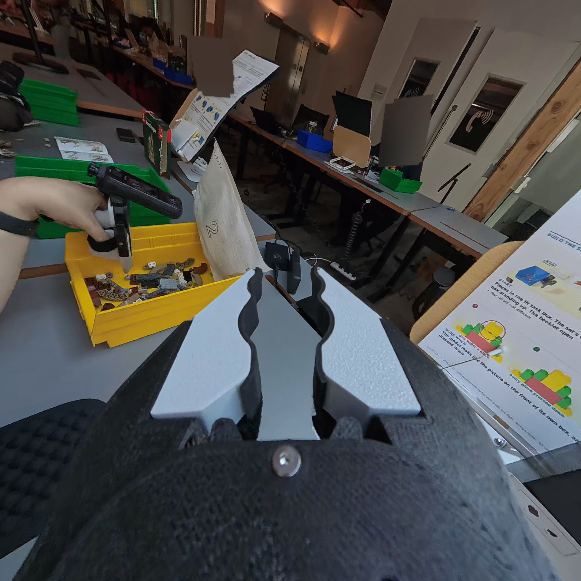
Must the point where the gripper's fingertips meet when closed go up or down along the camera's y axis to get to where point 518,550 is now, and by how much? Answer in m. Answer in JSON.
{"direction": "down", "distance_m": 0.058}

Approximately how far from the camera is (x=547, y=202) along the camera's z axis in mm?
2817

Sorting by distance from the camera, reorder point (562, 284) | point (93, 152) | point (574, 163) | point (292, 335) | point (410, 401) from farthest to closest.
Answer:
point (574, 163), point (93, 152), point (292, 335), point (562, 284), point (410, 401)

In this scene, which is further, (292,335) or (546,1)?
(546,1)

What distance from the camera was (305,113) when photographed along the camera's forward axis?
3.01 m

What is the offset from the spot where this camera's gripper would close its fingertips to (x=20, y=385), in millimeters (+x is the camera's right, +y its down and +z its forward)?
(-369, 143, 181)

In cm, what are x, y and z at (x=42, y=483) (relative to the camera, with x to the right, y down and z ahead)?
(-26.8, 20.8, 26.3)

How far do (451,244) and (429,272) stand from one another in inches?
46.10

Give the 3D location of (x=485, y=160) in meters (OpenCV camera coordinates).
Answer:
(2.745, -1.828, 3.436)

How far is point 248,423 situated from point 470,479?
0.38m

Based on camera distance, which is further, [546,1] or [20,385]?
[546,1]

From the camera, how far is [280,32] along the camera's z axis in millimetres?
4877

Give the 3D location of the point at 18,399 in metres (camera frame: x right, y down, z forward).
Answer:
(-0.360, 0.144, 0.323)

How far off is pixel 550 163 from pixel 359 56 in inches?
156.75

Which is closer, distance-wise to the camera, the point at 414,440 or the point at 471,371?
the point at 414,440

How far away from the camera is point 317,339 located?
1.816ft

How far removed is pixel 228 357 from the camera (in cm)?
7.8

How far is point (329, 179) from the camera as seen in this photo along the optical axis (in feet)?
6.61

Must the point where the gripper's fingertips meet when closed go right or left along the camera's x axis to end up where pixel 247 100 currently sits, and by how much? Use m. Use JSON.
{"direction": "left", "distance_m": 0.841}

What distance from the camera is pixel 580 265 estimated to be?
12.07 inches

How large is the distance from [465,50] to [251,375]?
5.17 metres

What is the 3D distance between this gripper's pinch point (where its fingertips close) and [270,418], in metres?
0.33

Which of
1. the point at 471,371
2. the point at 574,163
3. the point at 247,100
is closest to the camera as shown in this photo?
the point at 471,371

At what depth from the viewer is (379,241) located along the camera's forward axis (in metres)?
3.00

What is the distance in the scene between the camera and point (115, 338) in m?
0.39

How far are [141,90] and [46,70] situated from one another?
3.53 m

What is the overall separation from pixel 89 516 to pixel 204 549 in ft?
0.08
